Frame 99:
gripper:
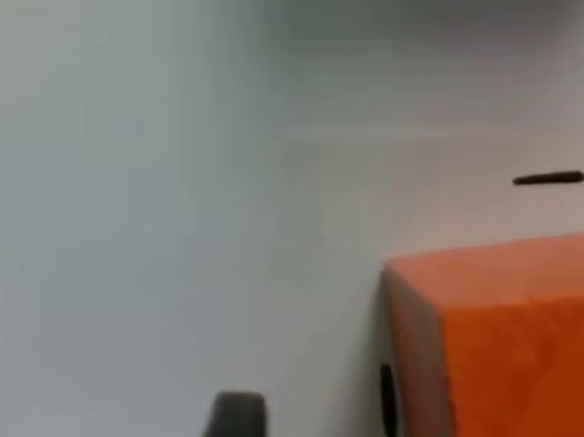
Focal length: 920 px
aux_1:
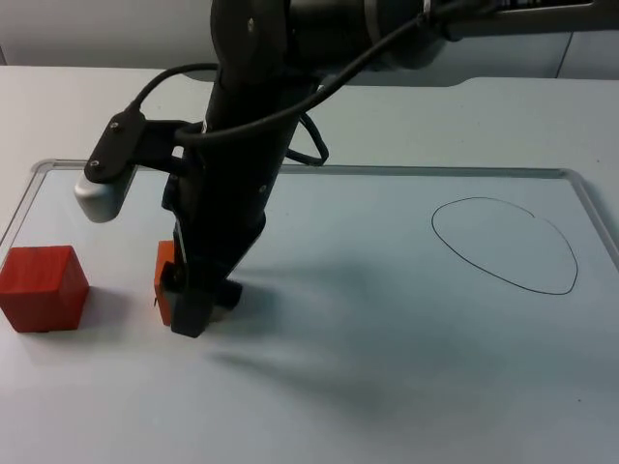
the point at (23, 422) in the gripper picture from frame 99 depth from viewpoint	14.4 cm
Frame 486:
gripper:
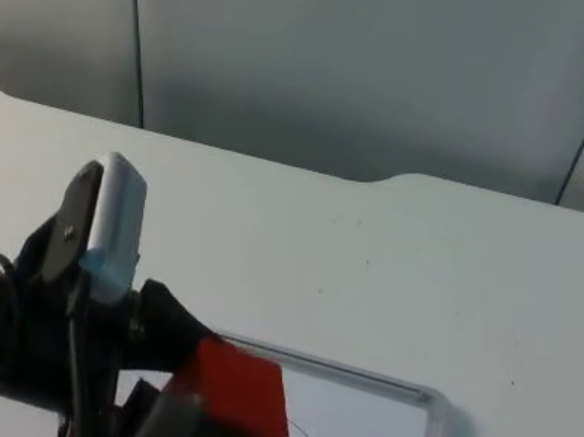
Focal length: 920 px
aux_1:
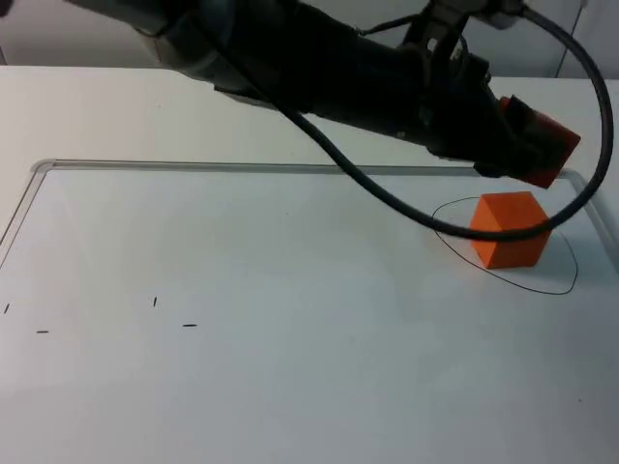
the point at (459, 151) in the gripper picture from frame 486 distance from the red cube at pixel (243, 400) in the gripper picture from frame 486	42.9 cm
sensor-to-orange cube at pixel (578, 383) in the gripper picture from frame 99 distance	9.0 cm
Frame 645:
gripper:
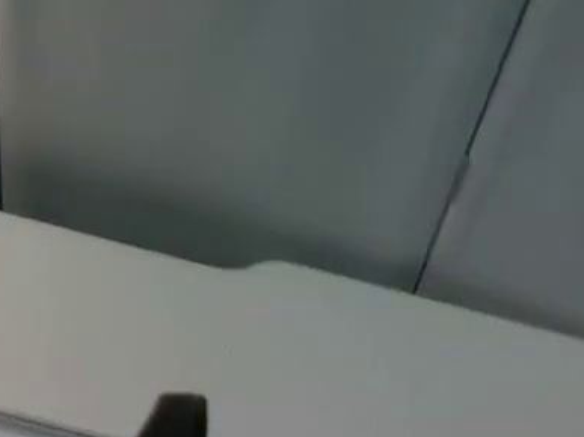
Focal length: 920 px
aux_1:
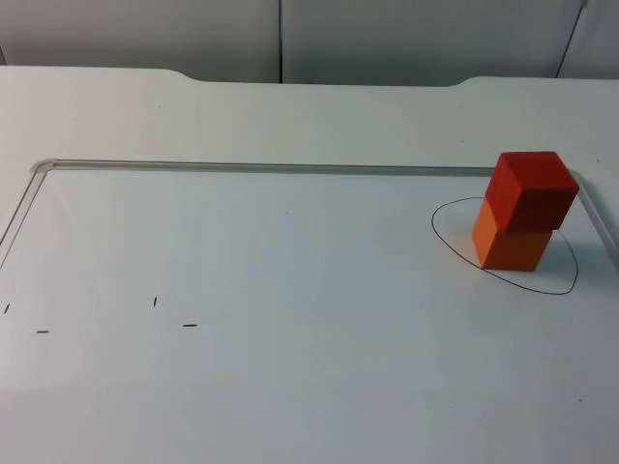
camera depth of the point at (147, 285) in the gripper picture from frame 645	76.8 cm
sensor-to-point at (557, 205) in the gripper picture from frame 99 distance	14.4 cm
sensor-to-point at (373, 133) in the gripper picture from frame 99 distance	14.2 cm
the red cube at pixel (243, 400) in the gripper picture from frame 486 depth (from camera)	46.9 cm
